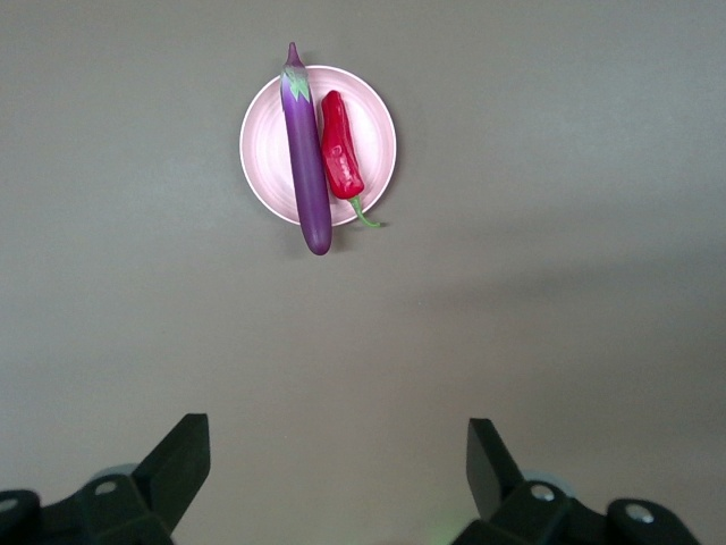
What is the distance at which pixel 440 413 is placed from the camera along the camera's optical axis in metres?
0.64

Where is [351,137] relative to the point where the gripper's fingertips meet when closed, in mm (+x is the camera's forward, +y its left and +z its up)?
(384, 9, 236)

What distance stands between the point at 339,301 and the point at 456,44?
36.6cm

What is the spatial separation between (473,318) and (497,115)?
272 mm

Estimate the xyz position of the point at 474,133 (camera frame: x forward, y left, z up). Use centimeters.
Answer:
(57.2, -14.1, 18.8)

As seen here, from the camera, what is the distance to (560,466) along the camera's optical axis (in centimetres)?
65.2

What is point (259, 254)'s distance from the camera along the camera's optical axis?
60.4cm

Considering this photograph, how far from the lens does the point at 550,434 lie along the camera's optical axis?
643 mm

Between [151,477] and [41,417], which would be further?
[41,417]

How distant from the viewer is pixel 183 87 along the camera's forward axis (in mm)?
567

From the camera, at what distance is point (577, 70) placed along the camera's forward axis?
1.826 feet

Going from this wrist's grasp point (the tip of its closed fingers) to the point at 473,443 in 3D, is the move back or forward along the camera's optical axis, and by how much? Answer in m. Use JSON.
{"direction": "back", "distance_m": 0.023}

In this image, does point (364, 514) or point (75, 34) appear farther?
point (364, 514)

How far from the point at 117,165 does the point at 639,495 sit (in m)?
0.89

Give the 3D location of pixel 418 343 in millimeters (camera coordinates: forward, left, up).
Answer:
(622, -73, -93)

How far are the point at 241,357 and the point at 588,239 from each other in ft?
1.67

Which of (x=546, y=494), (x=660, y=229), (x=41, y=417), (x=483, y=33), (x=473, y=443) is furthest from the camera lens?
(x=41, y=417)

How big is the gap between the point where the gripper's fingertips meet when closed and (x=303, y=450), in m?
0.53

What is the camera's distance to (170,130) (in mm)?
576

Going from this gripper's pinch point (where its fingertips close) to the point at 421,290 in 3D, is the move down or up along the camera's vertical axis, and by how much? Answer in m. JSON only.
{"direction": "up", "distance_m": 0.045}

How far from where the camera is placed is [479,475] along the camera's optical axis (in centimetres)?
13.4

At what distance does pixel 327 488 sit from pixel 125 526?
63.8cm

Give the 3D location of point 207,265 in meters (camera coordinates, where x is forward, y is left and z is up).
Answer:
(0.607, 0.221, 0.017)

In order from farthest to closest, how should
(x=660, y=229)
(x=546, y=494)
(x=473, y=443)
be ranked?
1. (x=660, y=229)
2. (x=473, y=443)
3. (x=546, y=494)

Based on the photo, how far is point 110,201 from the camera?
0.59m

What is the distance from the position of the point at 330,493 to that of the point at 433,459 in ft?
0.54

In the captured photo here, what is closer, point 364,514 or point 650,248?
point 650,248
